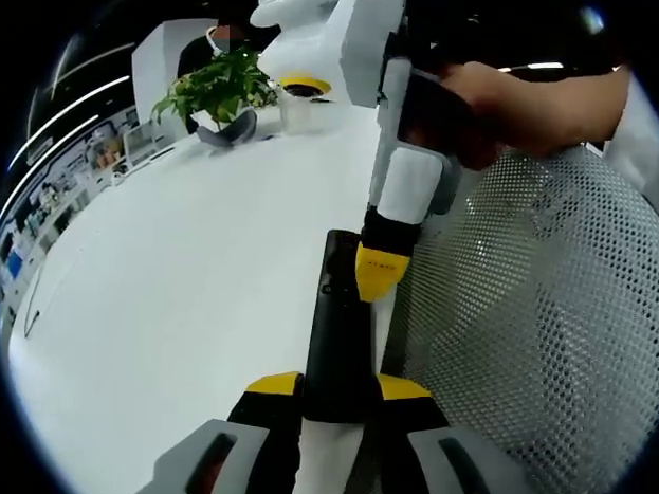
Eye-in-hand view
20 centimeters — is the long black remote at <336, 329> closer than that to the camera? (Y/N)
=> Y
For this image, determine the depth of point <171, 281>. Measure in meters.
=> It's about 0.181 meters away.
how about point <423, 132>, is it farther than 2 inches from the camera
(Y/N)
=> Y
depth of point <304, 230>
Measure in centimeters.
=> 22.7 centimeters from the camera.
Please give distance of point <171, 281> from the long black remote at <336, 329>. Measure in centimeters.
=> I get 17.3 centimeters.
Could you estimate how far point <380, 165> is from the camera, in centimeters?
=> 7.8 centimeters, roughly.
